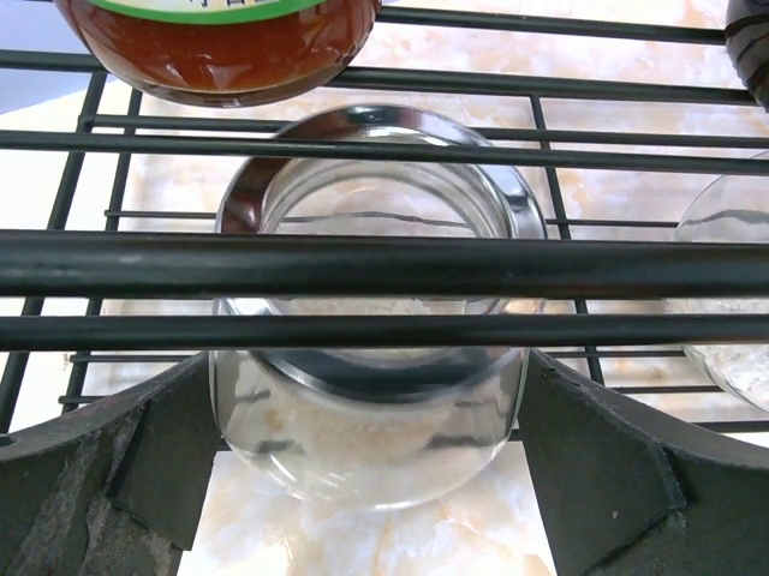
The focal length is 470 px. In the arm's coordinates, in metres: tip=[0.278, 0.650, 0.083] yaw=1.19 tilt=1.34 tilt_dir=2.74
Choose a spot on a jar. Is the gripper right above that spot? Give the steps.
Jar: pixel (201, 53)
Going straight down, the gripper lands at: (361, 400)
Offset right in the picture ≈ -0.032 m
Offset up in the picture ≈ 0.009 m
Picture right, in the arm's axes = (cos(yaw), sin(yaw)) = (cos(1.19), sin(1.19)) = (0.372, 0.928)
Picture up, in the arm's axes = (-sin(yaw), cos(yaw)) = (-0.928, 0.372)
Move = offset right · picture right + offset up · picture up = -0.032 · (0.372, 0.928) + 0.009 · (-0.928, 0.372) = (-0.020, -0.026) m
Target = tip + move = (0.278, 0.650) + (-0.020, -0.026) = (0.258, 0.624) m
Distance to move = √((-0.020)² + (-0.026)²) = 0.033 m
Lined up (within 0.02 m)? 0.033 ≥ 0.02, so no
